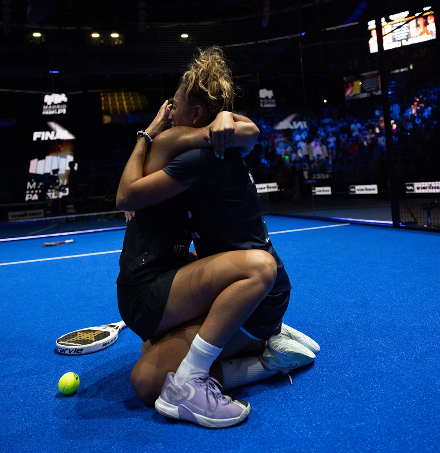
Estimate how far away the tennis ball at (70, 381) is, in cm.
175.5
